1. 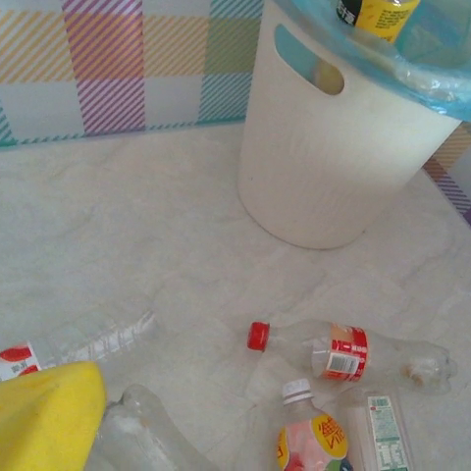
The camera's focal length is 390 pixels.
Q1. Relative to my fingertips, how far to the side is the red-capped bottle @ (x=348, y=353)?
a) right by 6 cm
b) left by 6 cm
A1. a)

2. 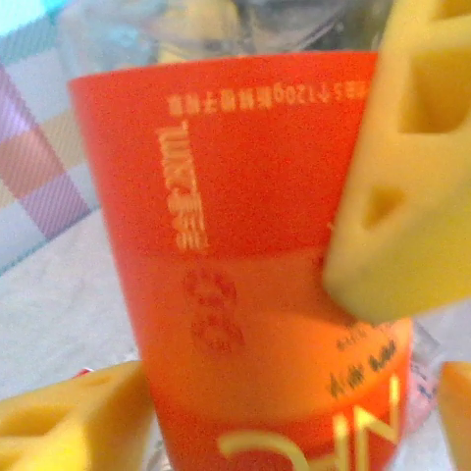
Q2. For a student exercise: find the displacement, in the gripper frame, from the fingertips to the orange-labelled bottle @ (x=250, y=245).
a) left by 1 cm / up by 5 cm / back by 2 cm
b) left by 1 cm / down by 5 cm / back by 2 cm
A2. a)

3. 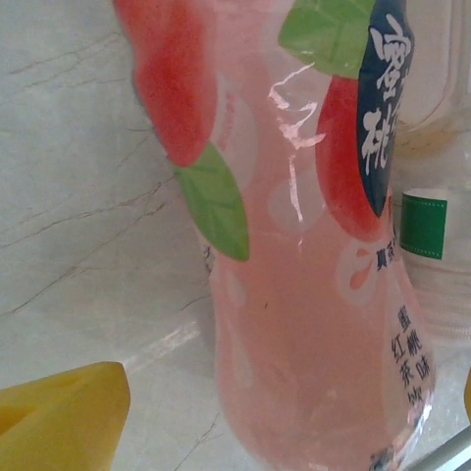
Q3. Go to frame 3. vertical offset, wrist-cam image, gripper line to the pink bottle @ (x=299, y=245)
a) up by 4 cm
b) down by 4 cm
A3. a)

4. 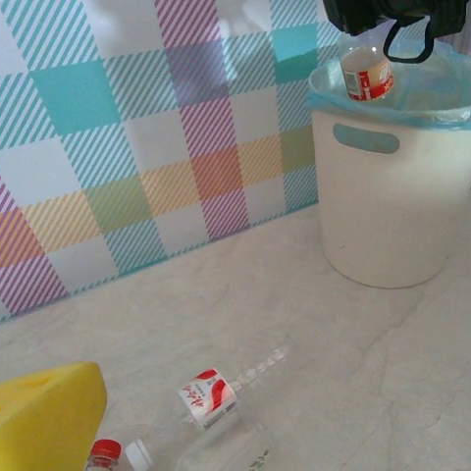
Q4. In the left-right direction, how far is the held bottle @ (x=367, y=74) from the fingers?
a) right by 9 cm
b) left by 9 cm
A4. a)

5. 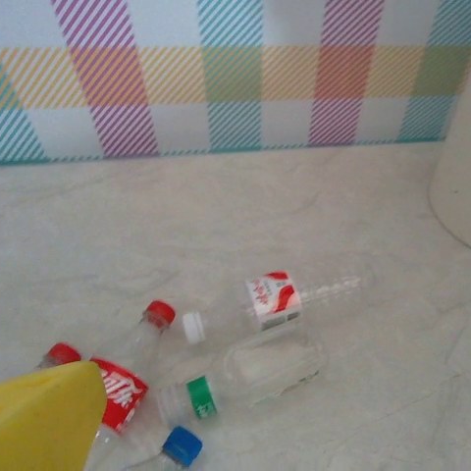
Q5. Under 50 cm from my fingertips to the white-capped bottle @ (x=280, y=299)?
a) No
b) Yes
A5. b)

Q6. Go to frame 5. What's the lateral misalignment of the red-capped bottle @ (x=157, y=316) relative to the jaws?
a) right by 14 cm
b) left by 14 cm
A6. b)

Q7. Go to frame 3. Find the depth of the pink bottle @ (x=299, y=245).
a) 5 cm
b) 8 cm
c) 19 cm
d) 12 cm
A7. b)

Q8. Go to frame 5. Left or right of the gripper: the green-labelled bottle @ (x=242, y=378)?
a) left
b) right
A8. a)

